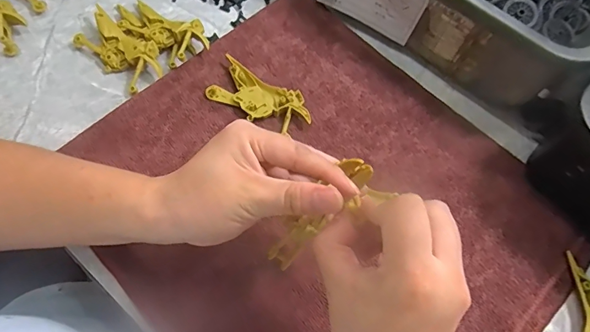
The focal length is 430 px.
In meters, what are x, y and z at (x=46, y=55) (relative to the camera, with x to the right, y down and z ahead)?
(-0.256, -0.114, 0.426)

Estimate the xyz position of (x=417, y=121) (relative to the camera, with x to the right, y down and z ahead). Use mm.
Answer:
(118, -42, 431)

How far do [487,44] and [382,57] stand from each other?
3.92 inches

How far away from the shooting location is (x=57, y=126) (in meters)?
0.391

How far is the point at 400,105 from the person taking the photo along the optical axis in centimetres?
43.6

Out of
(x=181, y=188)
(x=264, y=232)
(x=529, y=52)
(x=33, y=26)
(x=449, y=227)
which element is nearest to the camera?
(x=449, y=227)

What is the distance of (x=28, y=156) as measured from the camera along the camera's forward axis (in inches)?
11.39

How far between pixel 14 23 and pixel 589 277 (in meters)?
0.592

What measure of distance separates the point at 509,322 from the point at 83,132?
40.0 cm

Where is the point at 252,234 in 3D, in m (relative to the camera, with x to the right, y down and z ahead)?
(-0.035, 0.056, 0.344)

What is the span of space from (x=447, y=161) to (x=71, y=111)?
0.361m

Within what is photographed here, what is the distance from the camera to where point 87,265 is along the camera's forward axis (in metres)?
0.337

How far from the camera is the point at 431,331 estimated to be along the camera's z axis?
0.667 feet

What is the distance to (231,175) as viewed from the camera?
254 mm

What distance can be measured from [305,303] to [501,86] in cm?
28.2

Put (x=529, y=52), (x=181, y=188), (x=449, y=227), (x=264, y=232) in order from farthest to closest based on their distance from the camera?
(x=529, y=52), (x=264, y=232), (x=181, y=188), (x=449, y=227)

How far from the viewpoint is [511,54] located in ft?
1.316

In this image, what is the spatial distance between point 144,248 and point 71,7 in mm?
301

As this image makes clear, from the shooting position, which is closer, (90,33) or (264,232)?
(264,232)

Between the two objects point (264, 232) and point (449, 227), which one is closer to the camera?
point (449, 227)

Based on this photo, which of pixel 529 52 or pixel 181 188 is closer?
pixel 181 188

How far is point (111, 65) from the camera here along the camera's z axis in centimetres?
42.1

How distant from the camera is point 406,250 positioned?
7.93 inches
